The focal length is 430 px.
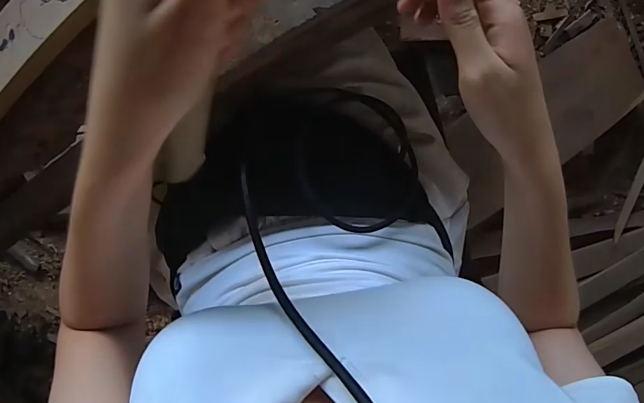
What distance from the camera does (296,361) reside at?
0.619ft

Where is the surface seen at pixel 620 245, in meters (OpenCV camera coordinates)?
(0.816, 0.129, 0.957)

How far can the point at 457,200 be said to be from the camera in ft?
1.363

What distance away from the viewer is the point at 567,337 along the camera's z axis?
0.955 feet

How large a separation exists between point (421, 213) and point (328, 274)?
11.3cm

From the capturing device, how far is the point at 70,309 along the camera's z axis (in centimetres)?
25.1

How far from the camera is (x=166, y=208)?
370 mm

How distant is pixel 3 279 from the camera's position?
1.069 m

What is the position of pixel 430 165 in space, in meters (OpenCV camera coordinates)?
(0.105, -0.034, 0.404)

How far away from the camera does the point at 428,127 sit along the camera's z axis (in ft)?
1.366

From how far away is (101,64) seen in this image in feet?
0.479

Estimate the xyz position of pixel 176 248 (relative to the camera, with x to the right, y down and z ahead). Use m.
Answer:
(-0.135, 0.044, 0.383)

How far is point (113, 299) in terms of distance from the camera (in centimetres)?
24.1
